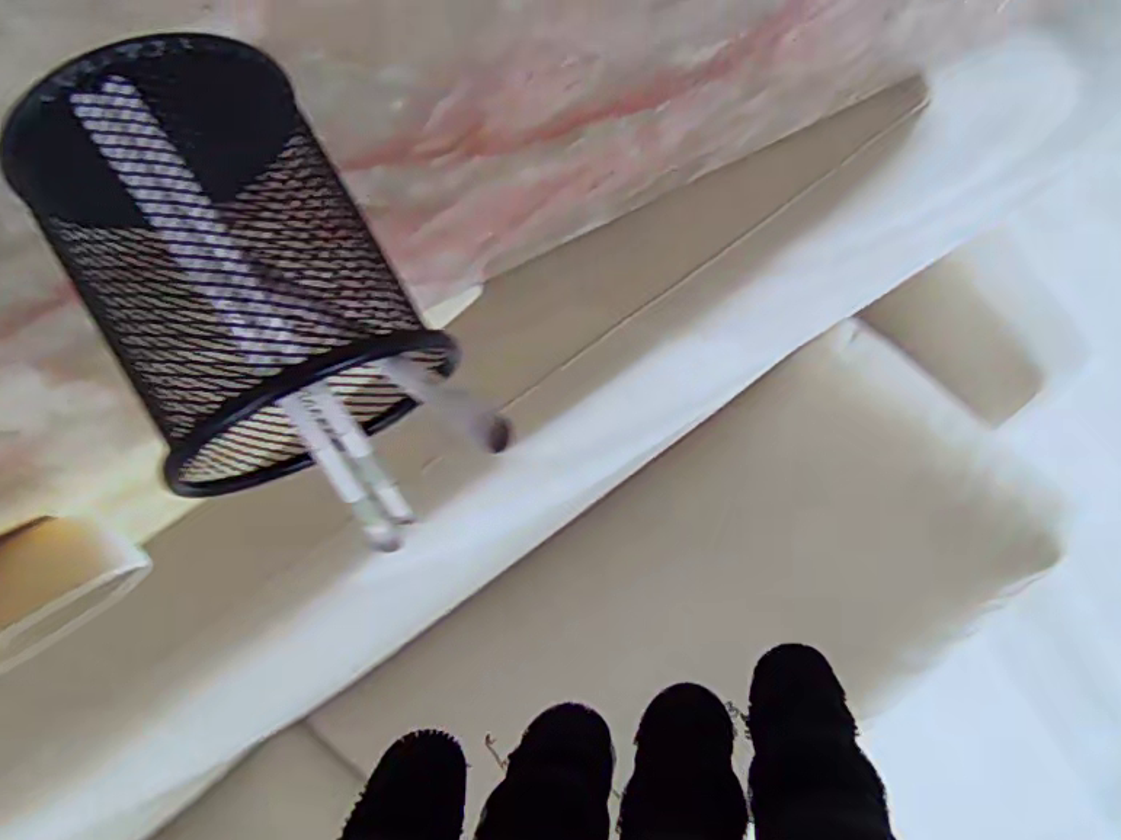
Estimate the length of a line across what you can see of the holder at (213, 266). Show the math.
Real size ≈ 7.4 cm
Edge pixels: (126, 374), (364, 220)
Size in the image = √((364 - 126)² + (374 - 220)²) = 283 px
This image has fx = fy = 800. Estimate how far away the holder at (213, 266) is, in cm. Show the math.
Distance = focal length × real size / size in the image = 800 × 7.4 / 283 = 20.9 cm
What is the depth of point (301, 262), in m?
0.21
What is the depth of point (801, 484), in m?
0.52
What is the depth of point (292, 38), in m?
0.23
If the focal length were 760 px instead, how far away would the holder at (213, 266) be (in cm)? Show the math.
Distance = focal length × real size / size in the image = 760 × 7.4 / 283 = 19.9 cm
